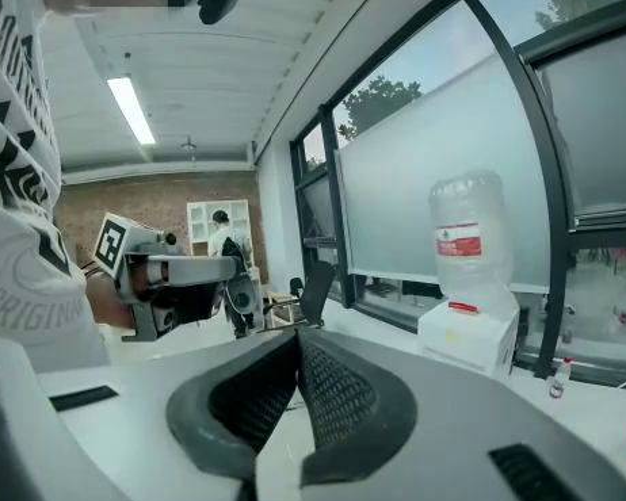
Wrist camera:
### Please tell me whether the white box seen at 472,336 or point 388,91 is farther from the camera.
Point 388,91.

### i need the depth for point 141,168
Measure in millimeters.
2469 millimeters.

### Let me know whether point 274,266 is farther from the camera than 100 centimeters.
Yep.

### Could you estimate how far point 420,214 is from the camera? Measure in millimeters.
1319 millimeters.

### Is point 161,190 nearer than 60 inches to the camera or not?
Nope.

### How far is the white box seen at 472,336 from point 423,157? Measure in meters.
1.124 meters.

